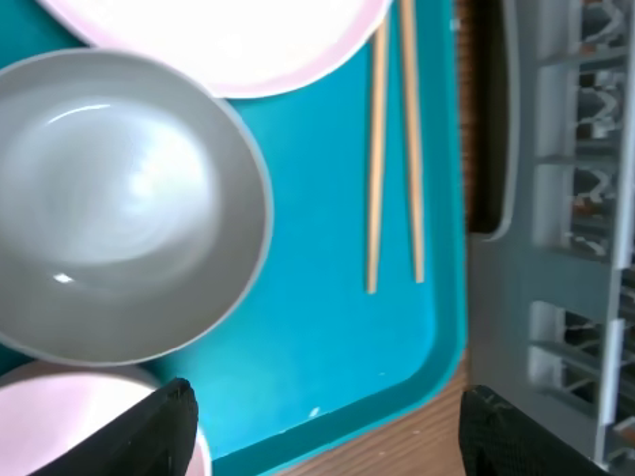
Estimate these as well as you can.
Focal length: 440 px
<question>How far do the arm's fingertips sit from the grey bowl @ 91,204? Measure in mm. Format: JSON</question>
<answer>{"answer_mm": 161}</answer>
